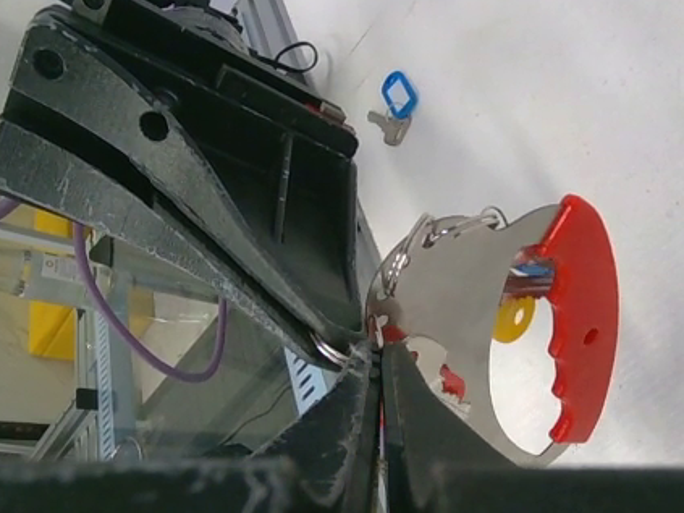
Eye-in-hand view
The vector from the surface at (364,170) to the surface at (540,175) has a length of 165 millimeters.
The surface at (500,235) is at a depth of 168 millimeters.
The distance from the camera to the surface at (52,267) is 829 millimeters.
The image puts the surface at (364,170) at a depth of 486 millimeters.
